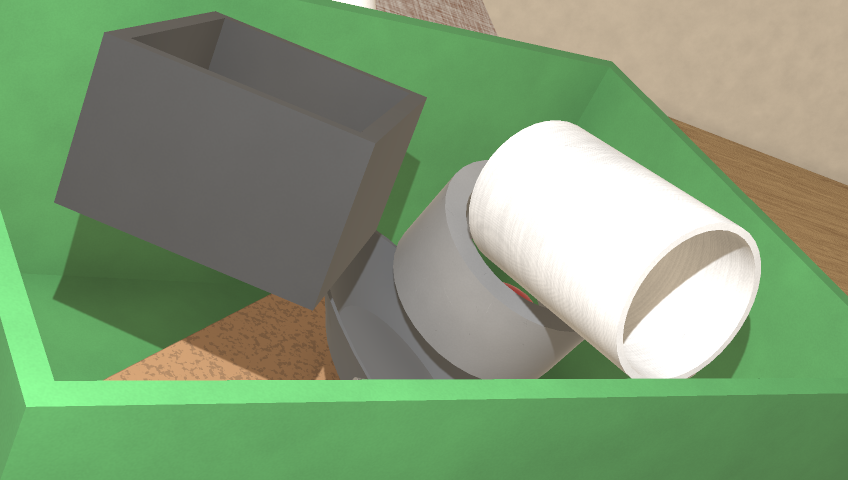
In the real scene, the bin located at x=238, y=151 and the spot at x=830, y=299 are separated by 281mm, point to point.
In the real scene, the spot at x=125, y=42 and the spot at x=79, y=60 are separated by 118mm, point to point.
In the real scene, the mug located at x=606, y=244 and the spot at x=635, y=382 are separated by 74mm, point to point.
